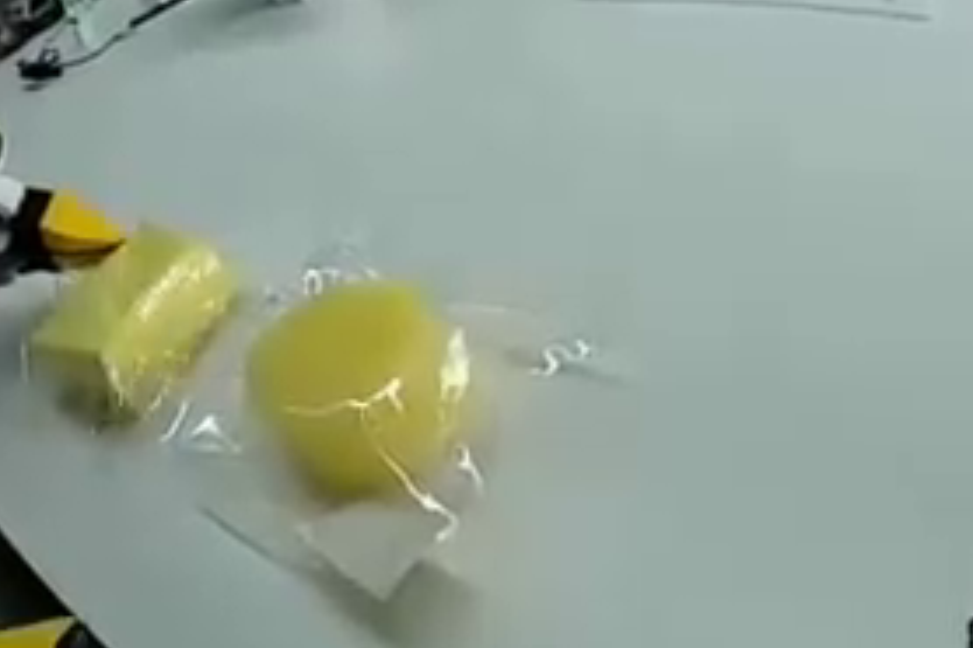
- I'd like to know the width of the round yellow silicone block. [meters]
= 0.072
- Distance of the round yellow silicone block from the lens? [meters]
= 0.240
